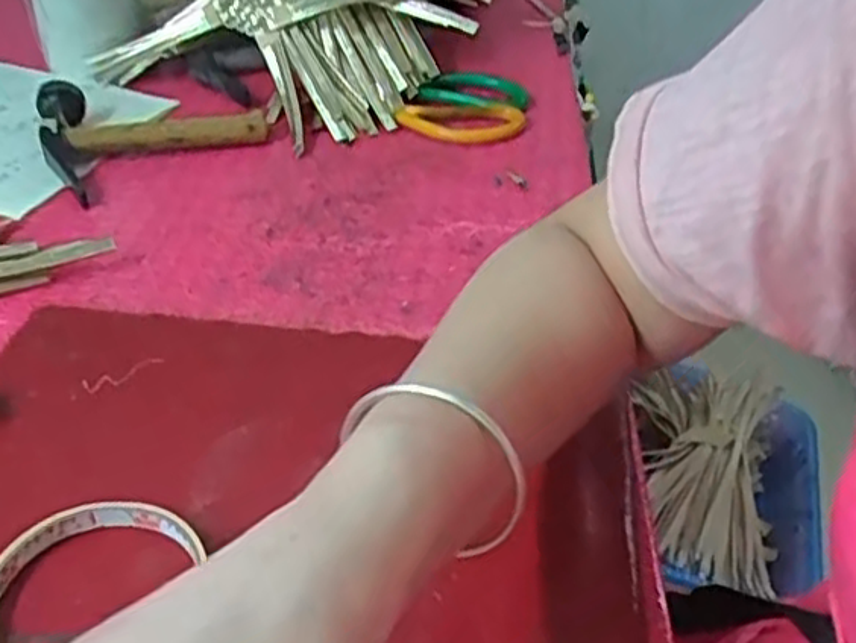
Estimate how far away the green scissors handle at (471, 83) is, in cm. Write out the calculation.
Endpoints: (418, 86), (530, 95)
Real span ~ 8.7 cm
Span in the image = sqrt((530 - 418)**2 + (95 - 86)**2) = 112 px
Focal length ~ 910 px
Distance from the camera = focal length * real span / span in the image = 910 * 8.7 / 112 = 70.7 cm
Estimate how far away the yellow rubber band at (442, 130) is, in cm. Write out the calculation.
Endpoints: (397, 121), (527, 121)
Real span ~ 9.6 cm
Span in the image = 527 - 397 = 130 px
Distance from the camera = focal length * real span / span in the image = 910 * 9.6 / 130 = 67.2 cm
